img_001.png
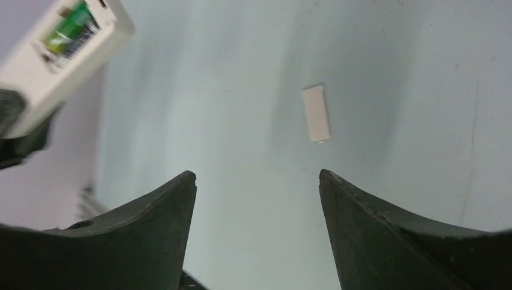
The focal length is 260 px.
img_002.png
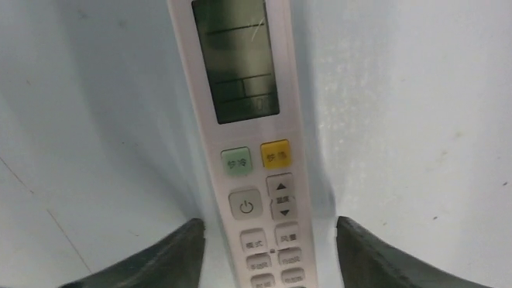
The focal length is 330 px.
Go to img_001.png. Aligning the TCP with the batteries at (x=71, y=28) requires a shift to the left.
